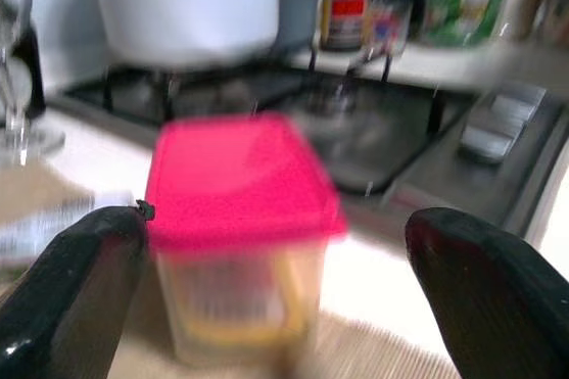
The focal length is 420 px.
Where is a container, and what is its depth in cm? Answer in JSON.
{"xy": [245, 199], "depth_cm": 14.1}
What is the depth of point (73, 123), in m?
0.413
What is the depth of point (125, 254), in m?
0.084
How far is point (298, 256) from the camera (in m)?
0.142
